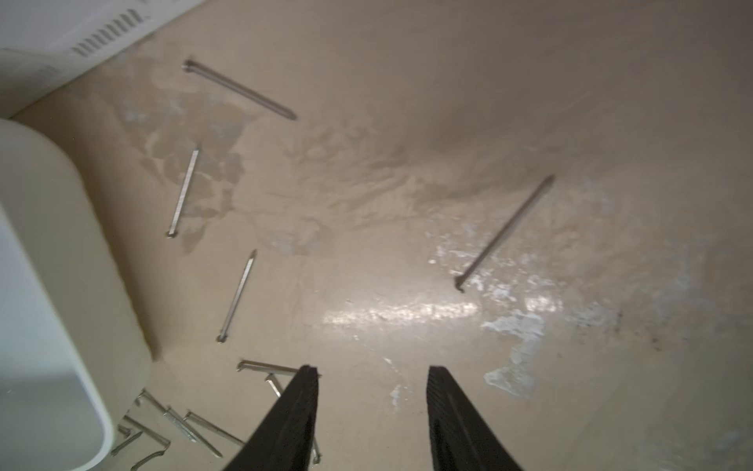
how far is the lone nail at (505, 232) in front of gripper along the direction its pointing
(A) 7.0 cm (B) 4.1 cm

A

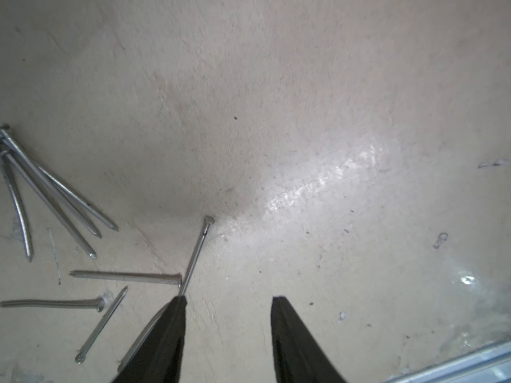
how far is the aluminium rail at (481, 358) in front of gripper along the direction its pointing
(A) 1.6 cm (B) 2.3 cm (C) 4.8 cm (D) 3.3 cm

D

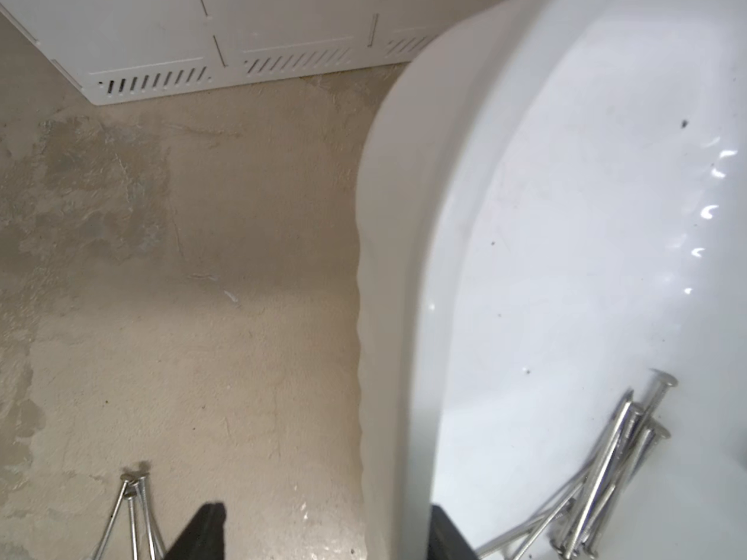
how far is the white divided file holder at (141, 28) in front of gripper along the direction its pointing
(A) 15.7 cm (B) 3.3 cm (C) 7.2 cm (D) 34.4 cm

A

